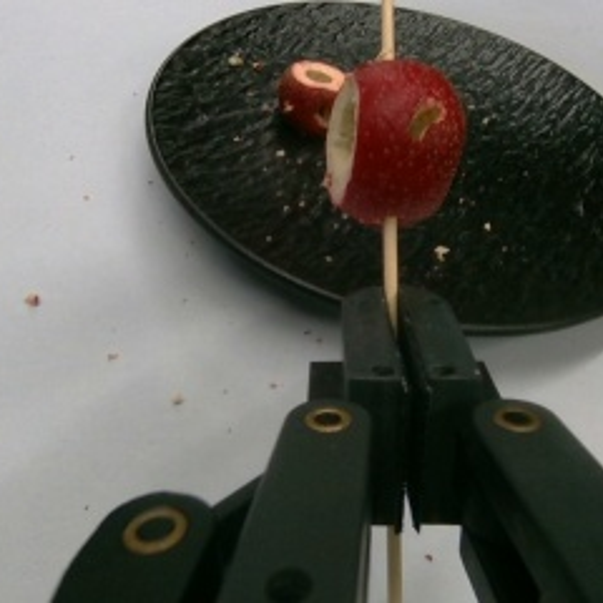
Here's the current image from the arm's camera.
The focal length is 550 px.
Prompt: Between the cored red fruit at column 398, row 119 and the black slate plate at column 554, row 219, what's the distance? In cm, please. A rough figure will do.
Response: About 15 centimetres apart.

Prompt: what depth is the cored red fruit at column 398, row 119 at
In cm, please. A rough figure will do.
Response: Roughly 9 centimetres.

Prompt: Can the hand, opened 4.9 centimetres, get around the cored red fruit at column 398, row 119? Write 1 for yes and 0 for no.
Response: 1

